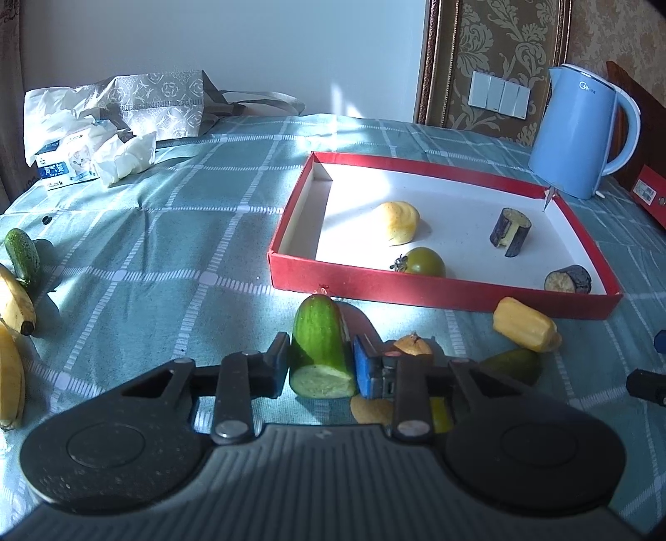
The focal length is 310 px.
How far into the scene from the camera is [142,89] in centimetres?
39.8

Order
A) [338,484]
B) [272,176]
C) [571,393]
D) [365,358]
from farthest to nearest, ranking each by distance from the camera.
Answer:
[272,176], [571,393], [365,358], [338,484]

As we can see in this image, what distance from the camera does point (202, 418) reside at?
0.467 feet

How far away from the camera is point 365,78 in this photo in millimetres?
656

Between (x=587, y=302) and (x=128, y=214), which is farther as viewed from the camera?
(x=128, y=214)

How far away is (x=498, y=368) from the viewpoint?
0.475 feet

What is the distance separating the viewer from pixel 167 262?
23.5cm

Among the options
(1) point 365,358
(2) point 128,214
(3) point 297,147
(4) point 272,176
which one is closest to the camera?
(1) point 365,358

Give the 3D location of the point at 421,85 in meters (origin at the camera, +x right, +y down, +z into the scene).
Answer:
(0.219, -0.403, 0.588)

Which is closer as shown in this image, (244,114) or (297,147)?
(297,147)

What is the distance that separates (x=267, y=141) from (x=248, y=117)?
162mm

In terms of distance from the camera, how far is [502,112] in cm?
61.0

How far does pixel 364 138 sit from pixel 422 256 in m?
0.344

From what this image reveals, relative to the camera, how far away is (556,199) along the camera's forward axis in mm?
305

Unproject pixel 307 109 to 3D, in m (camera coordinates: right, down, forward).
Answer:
(-0.041, -0.397, 0.727)

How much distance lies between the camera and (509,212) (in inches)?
10.18

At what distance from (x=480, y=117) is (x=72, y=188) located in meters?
0.855

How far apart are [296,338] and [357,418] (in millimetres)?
50

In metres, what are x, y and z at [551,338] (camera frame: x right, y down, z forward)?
(0.140, 0.046, 0.149)

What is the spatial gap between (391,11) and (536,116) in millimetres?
456

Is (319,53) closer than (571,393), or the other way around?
(571,393)

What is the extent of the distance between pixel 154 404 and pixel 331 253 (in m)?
0.201

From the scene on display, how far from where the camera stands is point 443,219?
300mm
